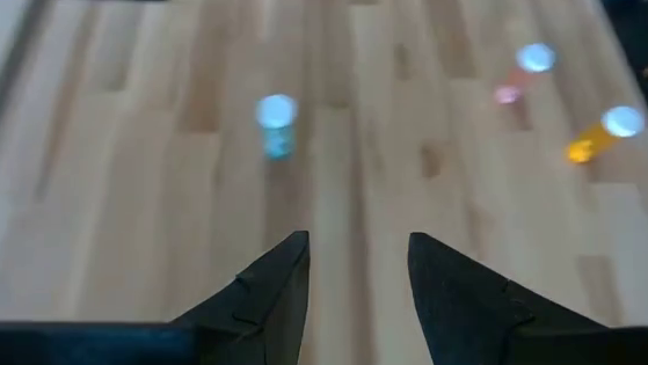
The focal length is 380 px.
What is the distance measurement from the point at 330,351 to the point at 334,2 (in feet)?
1.19

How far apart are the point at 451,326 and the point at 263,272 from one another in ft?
0.13

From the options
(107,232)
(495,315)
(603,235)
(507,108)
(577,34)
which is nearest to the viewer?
(495,315)

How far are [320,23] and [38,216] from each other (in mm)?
322

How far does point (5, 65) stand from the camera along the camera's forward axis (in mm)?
360

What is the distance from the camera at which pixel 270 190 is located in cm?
32.8

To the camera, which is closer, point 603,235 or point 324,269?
point 324,269

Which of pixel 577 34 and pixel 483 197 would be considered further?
pixel 577 34

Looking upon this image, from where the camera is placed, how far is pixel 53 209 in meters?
0.31

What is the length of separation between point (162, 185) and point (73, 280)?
9.6 centimetres

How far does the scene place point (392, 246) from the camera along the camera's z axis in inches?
12.40

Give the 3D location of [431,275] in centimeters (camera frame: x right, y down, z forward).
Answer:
(2.5, 2.2, 8.7)

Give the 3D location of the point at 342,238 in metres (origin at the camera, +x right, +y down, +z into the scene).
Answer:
(0.016, 0.047, 0.315)

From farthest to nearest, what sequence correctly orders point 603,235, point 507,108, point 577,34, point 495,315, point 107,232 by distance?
point 577,34 > point 507,108 > point 603,235 > point 107,232 > point 495,315

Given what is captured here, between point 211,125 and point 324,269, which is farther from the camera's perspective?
point 211,125

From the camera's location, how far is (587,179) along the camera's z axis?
0.35m

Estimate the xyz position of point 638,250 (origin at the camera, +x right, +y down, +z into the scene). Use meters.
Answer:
(0.283, 0.062, 0.328)

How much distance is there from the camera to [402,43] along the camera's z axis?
41.0 centimetres

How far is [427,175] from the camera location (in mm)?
345

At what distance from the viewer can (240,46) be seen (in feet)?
1.28

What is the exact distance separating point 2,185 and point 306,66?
28.6 cm

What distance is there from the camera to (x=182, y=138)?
1.123ft

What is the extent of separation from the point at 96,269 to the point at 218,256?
0.09 meters
